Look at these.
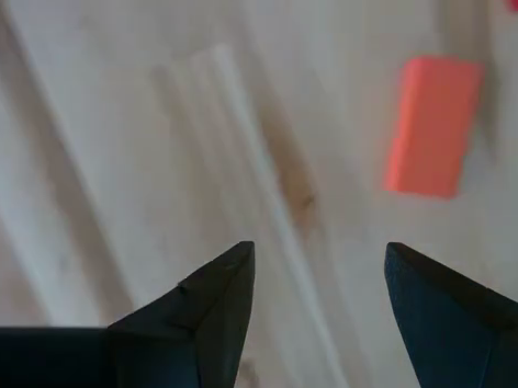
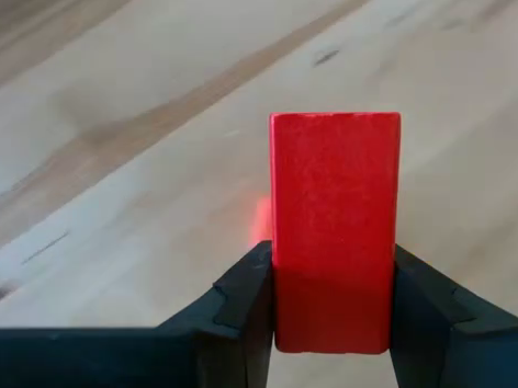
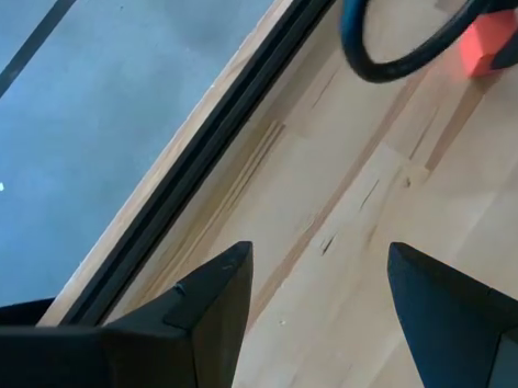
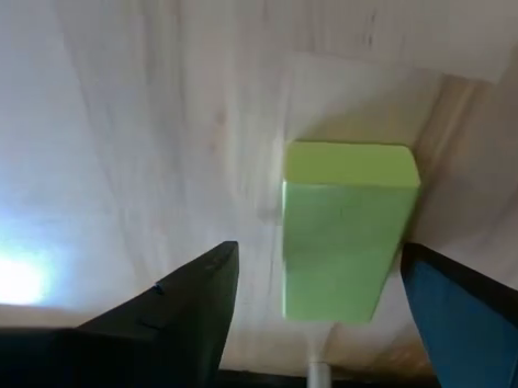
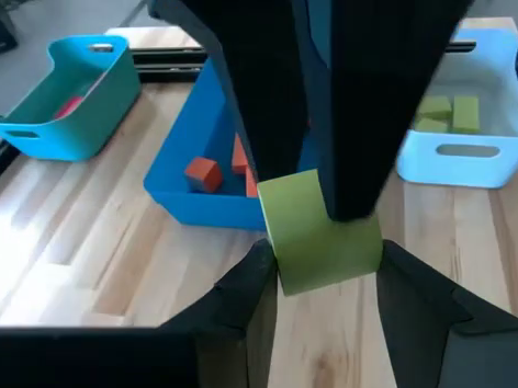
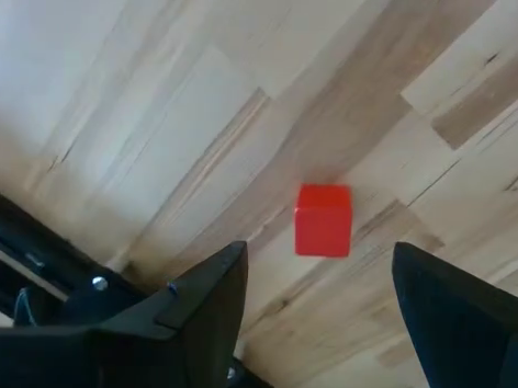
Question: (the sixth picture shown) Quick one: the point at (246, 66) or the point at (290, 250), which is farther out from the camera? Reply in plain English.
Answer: The point at (290, 250) sits farther back.

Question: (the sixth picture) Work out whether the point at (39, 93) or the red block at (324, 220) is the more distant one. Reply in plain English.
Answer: That would be the point at (39, 93).

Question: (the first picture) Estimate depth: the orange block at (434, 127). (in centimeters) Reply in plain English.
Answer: About 15.2 cm.

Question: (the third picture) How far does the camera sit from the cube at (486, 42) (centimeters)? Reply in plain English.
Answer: The depth is 22.6 cm.

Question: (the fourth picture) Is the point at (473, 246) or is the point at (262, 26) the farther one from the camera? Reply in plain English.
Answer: The point at (473, 246) is more distant.

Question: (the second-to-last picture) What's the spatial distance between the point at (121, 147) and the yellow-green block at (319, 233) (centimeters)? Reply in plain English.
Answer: It comes to 48.2 cm.

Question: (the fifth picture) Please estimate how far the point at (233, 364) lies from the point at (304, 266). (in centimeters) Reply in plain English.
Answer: Somewhere around 4.2 cm.

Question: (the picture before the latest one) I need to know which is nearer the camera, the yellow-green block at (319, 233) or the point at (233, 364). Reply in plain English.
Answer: The point at (233, 364), I think.

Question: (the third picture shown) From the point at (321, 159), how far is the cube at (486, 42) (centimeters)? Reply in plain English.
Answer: It comes to 13.7 cm.

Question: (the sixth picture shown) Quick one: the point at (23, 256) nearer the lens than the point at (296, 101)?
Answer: no

